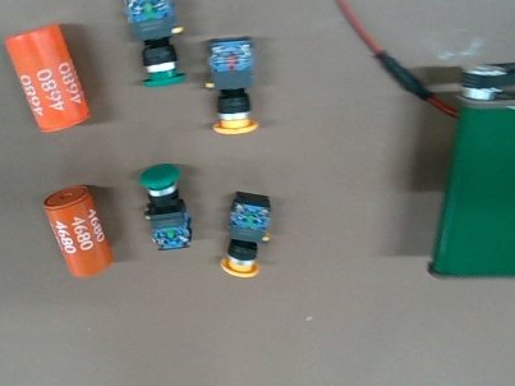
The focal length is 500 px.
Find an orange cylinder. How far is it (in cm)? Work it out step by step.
Location: (38, 53)
Opposite edges: (31, 31), (66, 127)
Span in pixels = √((66 − 31)² + (127 − 31)²) = 102 px
Physical span ≈ 7.9 cm
Depth = focal length × physical span ÷ span in pixels = 500 × 7.9 ÷ 102 = 38.7 cm
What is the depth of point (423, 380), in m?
0.581
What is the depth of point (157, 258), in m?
0.525
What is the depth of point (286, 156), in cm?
46.6
